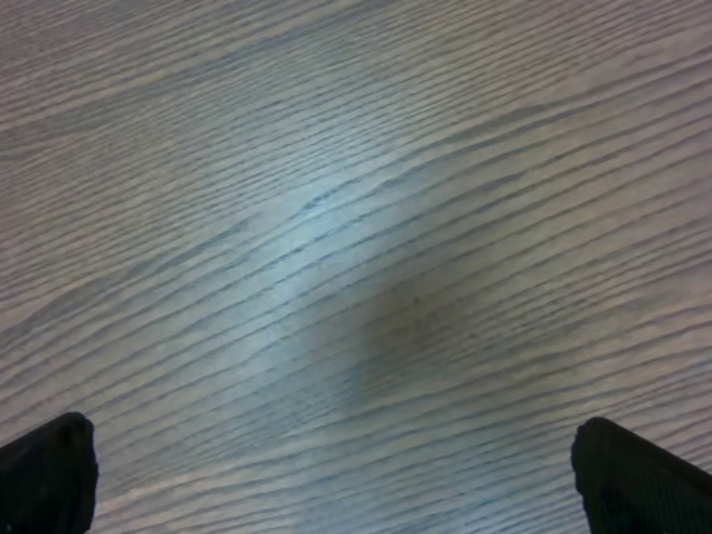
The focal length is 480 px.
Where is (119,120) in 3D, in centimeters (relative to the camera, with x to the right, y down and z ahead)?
(-13.1, -8.1, 26.3)

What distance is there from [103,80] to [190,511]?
247 mm

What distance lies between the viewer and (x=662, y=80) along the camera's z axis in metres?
0.254

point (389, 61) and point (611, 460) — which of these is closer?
point (611, 460)

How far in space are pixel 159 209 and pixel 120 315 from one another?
63 millimetres

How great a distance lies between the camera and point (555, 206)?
25.8cm

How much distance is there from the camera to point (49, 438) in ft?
0.262

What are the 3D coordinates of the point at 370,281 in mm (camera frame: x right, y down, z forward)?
(8, 8, 263)

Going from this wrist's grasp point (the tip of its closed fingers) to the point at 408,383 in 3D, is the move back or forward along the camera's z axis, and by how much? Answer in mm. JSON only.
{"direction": "forward", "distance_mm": 170}

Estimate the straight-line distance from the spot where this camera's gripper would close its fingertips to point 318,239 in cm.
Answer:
17.6

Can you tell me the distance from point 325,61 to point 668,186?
19.4cm

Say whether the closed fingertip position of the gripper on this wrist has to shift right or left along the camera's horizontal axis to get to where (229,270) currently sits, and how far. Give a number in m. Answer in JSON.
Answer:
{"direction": "left", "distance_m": 0.068}

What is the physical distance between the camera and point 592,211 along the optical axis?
0.258m

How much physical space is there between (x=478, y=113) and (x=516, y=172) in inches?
1.49

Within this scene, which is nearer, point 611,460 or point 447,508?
point 611,460

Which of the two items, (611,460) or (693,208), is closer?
(611,460)

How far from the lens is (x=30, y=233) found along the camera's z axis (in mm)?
267

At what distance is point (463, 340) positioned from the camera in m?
0.263

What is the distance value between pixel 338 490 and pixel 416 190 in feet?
0.562

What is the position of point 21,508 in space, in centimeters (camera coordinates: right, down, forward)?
(-5.2, 3.7, 7.3)

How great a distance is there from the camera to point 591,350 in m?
0.261

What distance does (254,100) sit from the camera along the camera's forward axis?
0.854 feet

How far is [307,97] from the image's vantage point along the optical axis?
10.21 inches

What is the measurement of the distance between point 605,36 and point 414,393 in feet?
0.708

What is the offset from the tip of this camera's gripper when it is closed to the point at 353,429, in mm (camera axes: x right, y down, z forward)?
(1, 55, 172)
